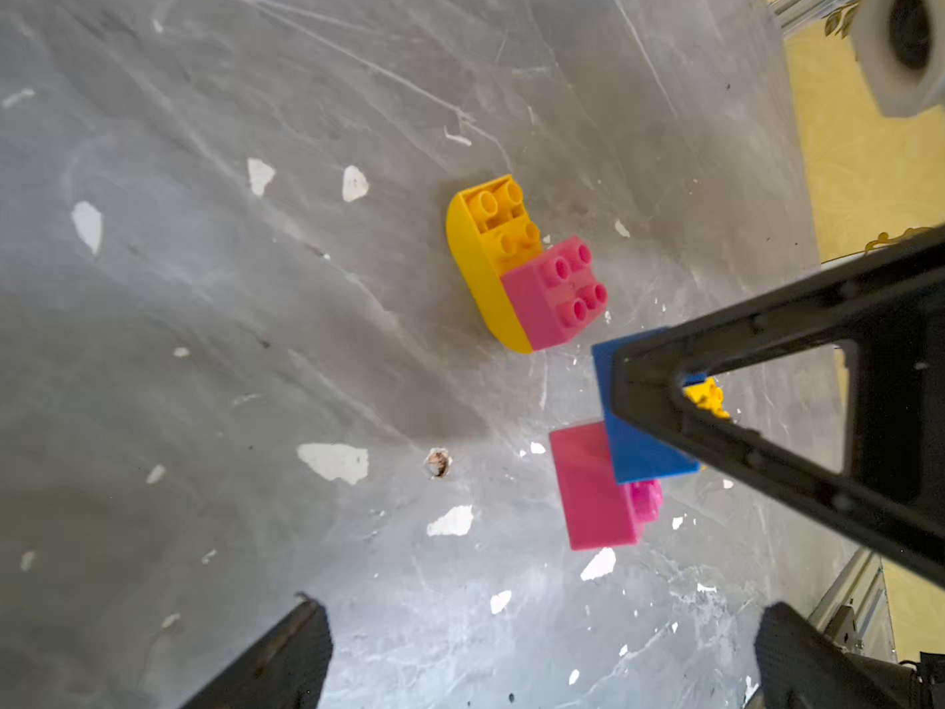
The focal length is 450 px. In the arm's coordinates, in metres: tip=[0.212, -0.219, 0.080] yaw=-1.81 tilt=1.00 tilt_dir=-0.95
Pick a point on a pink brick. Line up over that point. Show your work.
Pink brick: at (557, 296)
Going straight down, the gripper lands at: (378, 579)
Gap right in the image ≈ 0.043 m
Gap up in the image ≈ 0.092 m
Image right, in the arm's axes = (cos(yaw), sin(yaw)) = (cos(-1.81), sin(-1.81)) = (-0.237, -0.972)
Image up, in the arm's axes = (-sin(yaw), cos(yaw)) = (0.972, -0.237)
Move = gap right × image right + gap up × image up = 0.043 × (-0.237, -0.972) + 0.092 × (0.972, -0.237) = (0.079, -0.064) m
Goal = tip + move = (0.212, -0.219) + (0.079, -0.064) = (0.291, -0.283) m
Distance to move = √(0.079² + (-0.064)²) = 0.102 m
Lined up to begin with (within 0.02 m)? 0.102 ≥ 0.02, so no
